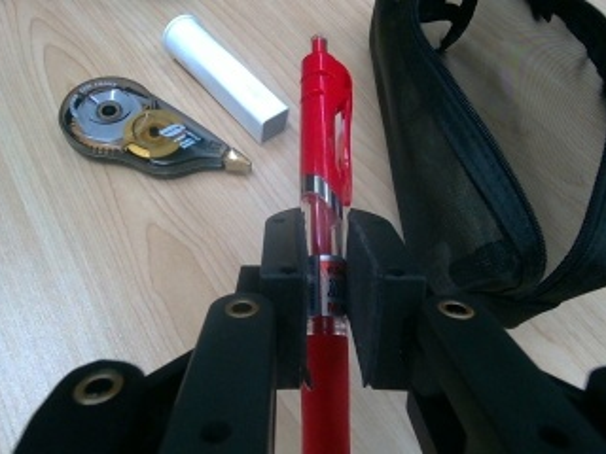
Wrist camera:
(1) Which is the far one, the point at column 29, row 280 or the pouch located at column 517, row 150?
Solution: the pouch located at column 517, row 150
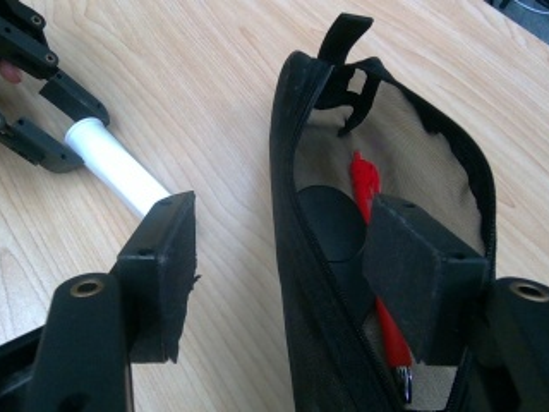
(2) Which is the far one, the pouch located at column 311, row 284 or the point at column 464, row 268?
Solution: the pouch located at column 311, row 284
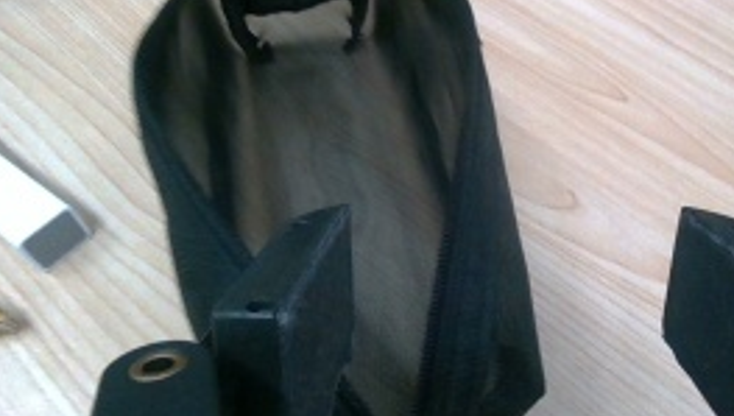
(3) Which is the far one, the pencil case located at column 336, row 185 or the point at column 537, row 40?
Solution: the point at column 537, row 40
